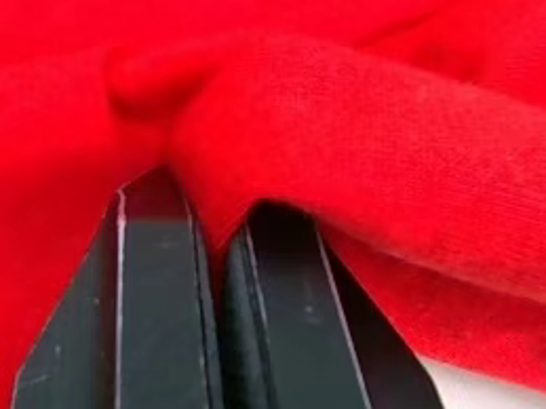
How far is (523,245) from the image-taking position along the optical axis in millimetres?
74

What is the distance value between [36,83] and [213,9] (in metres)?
0.028

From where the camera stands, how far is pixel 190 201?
0.073 m

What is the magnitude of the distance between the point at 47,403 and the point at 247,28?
2.48 inches

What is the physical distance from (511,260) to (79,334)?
0.122ft

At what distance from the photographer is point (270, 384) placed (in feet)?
0.205

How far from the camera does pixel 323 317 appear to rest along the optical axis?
68mm

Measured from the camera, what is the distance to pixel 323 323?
0.067 meters

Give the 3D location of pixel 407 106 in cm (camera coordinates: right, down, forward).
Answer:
(1.2, -0.9, 7.9)

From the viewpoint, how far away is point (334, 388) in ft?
0.207

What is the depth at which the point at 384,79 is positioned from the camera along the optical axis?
8.2cm

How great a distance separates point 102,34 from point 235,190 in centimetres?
4.4

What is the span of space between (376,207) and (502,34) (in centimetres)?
4.7

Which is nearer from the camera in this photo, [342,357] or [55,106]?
[342,357]

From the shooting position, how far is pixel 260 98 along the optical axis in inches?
3.22

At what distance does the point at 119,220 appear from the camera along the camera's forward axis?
71 mm

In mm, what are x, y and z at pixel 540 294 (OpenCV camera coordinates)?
(23, 8, 77)

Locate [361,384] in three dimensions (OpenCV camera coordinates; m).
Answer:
(0.006, 0.013, 0.064)

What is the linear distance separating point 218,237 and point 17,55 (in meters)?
0.048
